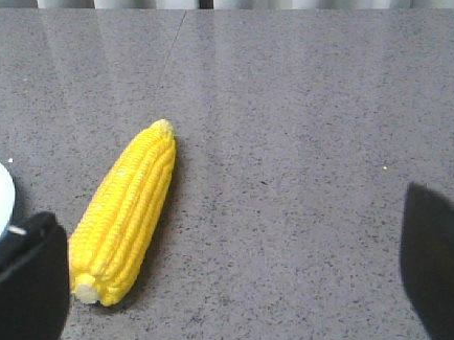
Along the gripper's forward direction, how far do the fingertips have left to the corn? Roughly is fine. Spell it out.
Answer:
one hundred eighty-one millimetres
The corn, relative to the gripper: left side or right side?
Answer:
left
